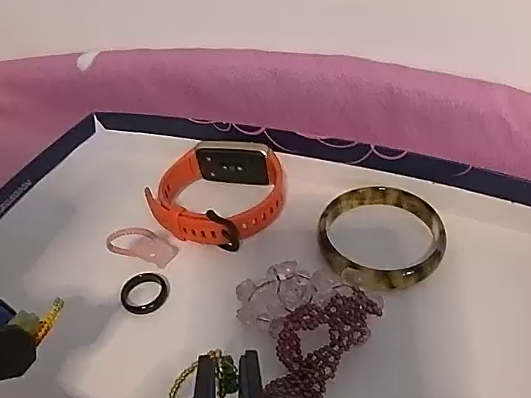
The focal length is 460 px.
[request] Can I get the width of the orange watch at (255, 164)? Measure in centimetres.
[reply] 6.8 centimetres
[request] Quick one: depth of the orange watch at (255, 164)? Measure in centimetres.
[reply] 23.9 centimetres
